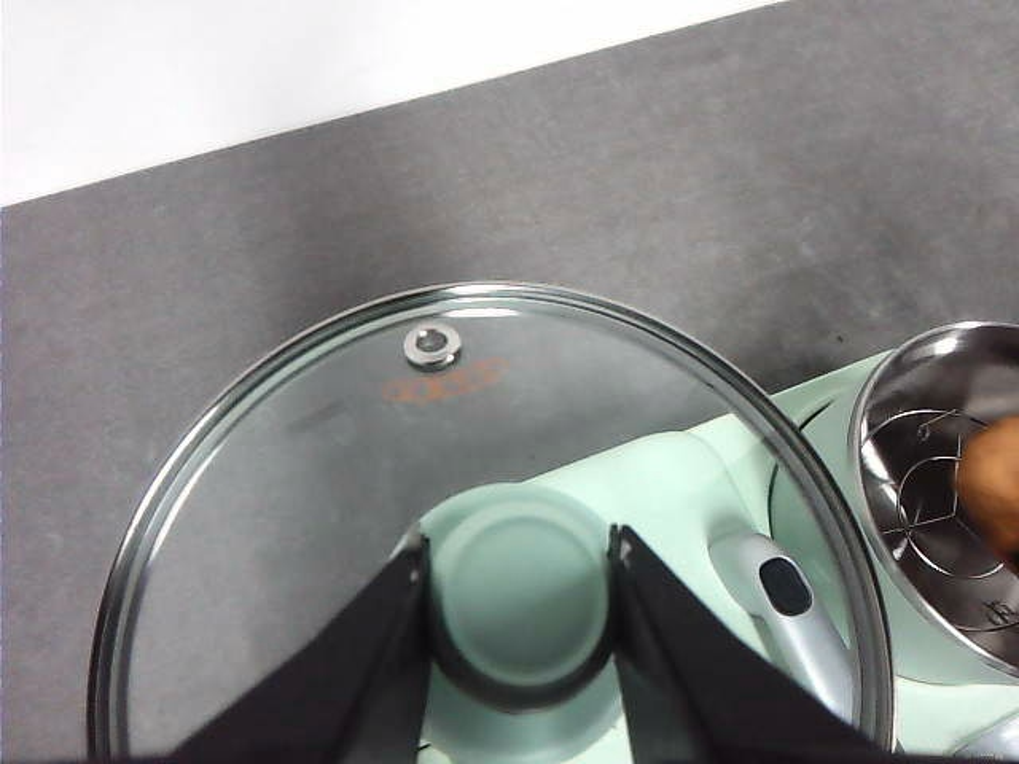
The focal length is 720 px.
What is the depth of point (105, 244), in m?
0.472
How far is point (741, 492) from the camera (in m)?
0.363
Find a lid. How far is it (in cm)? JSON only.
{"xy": [257, 580], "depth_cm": 38.3}
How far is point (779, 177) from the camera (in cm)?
53.4
